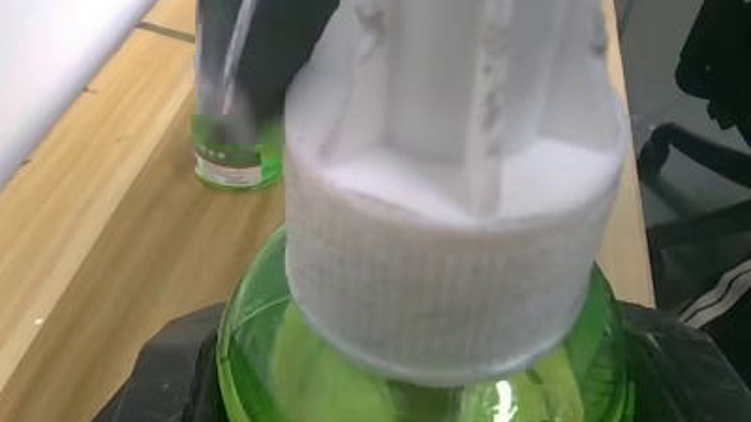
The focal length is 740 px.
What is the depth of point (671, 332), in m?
0.077
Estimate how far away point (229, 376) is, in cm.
7.3
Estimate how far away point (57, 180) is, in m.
0.316
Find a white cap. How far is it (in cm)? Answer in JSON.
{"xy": [440, 162], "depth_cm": 5.5}
